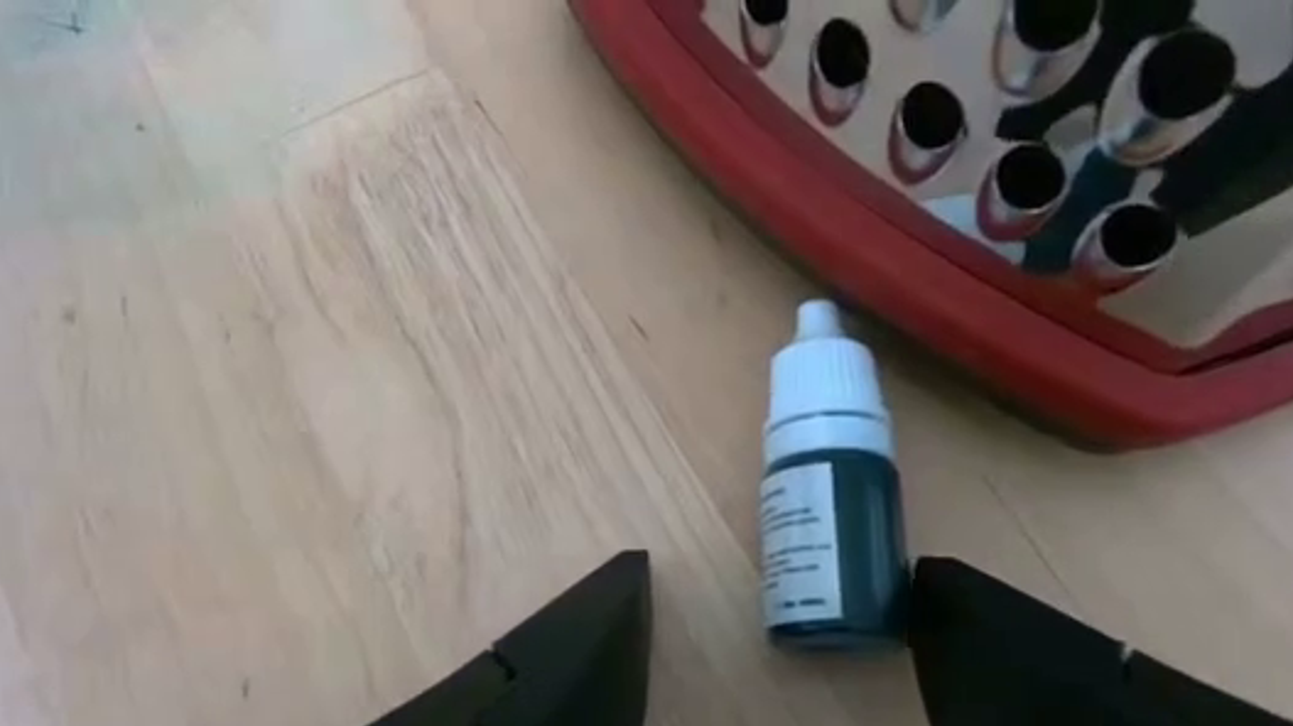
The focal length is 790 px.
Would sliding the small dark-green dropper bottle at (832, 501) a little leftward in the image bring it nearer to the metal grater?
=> no
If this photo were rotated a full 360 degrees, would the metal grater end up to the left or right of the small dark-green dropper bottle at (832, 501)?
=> right
